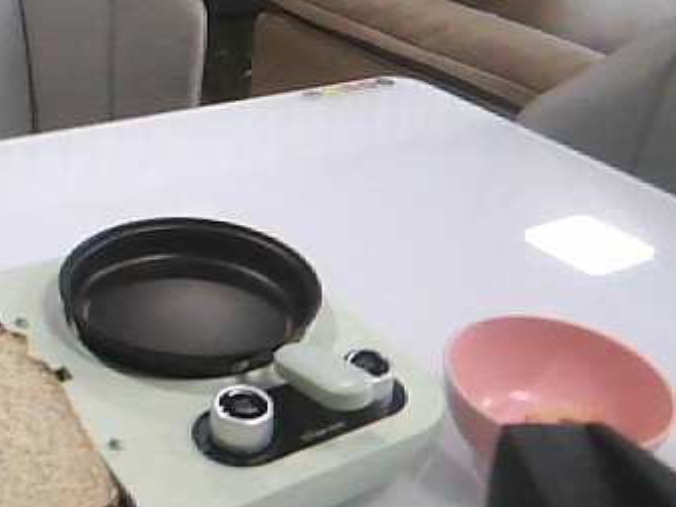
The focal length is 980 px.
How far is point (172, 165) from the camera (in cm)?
94.8
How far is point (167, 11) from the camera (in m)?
1.426
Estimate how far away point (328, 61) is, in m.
1.883
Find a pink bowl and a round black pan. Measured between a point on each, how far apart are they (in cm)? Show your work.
Pink bowl: pixel (512, 369), depth: about 63.8 cm
Round black pan: pixel (172, 298), depth: about 63.7 cm
Offset in the image plane: about 22.4 cm
Depth offset = 63.8 - 63.7 = 0.1 cm
Distance = sqrt(offset in the image plane^2 + depth offset^2) = sqrt(22.4^2 + 0.1^2) = 22.4 cm
